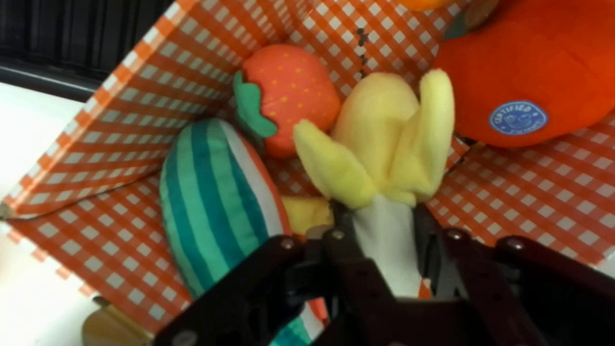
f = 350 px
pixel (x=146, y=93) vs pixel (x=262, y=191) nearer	Pixel (x=146, y=93)
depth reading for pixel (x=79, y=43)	20.6 cm
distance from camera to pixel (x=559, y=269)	10.6 cm
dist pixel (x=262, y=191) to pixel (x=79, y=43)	14.8 cm
